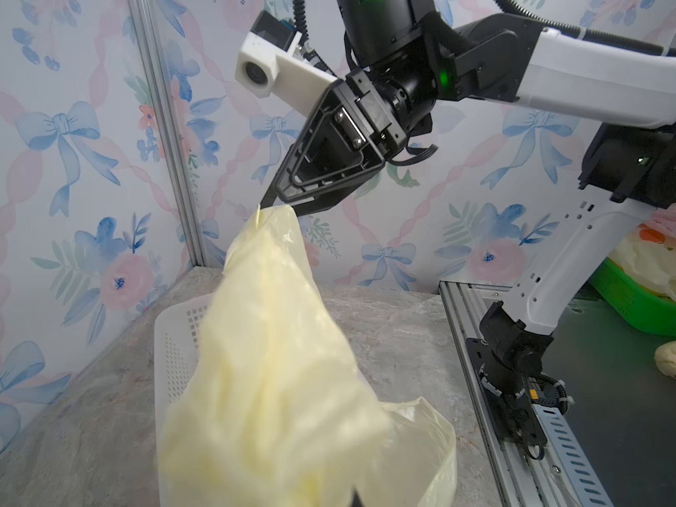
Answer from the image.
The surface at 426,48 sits 247 mm from the camera.
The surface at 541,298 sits 415 mm from the camera.
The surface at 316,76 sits 223 mm from the camera.
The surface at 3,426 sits 384 mm from the camera.
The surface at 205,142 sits 684 mm from the camera.
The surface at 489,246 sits 733 mm from the camera.
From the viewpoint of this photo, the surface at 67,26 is 452 mm away.
